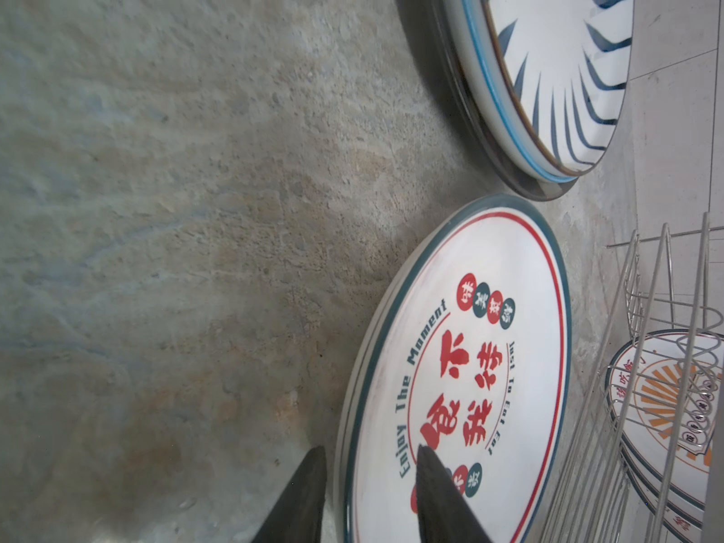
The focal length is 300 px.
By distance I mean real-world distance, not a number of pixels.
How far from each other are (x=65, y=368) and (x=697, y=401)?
493mm

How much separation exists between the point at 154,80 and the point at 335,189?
60mm

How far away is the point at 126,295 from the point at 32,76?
1.94 inches

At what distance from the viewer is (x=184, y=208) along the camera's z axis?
0.091 meters

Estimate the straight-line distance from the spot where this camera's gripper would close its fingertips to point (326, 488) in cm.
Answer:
4.5

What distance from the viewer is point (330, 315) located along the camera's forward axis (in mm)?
121

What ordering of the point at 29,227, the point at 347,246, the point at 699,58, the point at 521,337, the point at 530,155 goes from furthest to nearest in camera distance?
the point at 699,58 → the point at 521,337 → the point at 530,155 → the point at 347,246 → the point at 29,227

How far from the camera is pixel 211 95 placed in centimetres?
9.5

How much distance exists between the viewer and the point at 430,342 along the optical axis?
14.3cm

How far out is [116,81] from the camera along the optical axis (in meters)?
0.081

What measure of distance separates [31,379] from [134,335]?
0.021 meters

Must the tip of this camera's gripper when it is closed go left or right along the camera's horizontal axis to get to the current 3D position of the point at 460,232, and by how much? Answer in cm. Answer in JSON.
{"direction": "right", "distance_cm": 4.3}

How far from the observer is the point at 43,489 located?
0.239 feet

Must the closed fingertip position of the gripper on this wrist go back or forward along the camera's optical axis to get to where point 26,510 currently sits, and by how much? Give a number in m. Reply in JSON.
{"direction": "back", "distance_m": 0.020}

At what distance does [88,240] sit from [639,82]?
58.9 cm

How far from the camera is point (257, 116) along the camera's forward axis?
10.3cm

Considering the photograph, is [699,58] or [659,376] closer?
[659,376]

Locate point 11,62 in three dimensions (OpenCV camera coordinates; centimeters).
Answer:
(-7.6, -4.3, 7.1)

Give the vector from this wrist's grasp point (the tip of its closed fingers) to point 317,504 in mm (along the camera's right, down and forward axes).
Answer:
(-13, -1, -17)

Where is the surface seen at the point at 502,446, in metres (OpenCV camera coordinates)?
(0.091, 0.107, 0.189)

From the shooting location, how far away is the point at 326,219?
0.119m

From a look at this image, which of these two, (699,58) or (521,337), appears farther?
(699,58)

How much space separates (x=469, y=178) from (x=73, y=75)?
165 millimetres

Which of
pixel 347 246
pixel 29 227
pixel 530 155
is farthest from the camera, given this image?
pixel 530 155

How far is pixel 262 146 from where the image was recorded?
10.4 centimetres

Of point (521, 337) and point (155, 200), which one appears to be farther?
point (521, 337)

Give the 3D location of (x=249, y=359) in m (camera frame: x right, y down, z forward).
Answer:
(-0.038, 0.028, 0.103)
